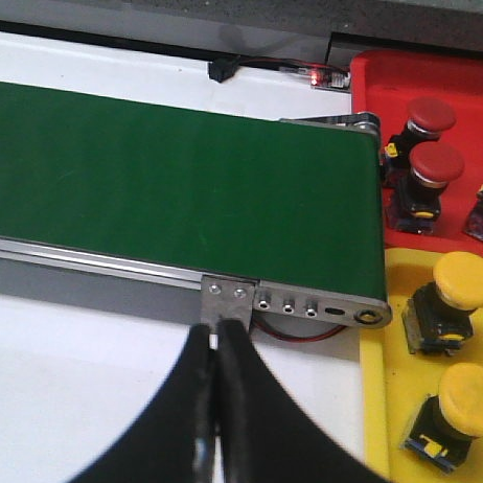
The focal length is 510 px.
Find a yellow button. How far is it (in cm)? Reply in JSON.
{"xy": [477, 401], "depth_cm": 25.7}
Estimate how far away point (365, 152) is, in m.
0.381
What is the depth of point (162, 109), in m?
0.403
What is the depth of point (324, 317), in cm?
31.3
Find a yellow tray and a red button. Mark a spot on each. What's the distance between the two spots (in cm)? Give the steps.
Yellow tray: at (399, 377), depth ≈ 34.1 cm
Red button: at (432, 114), depth ≈ 40.1 cm
Gap across the image ≈ 19.3 cm
Depth gap = 40.1 - 34.1 = 6.0 cm
Total distance = √(gap across the image² + depth gap²) = √(19.3² + 6.0²) = 20.2 cm
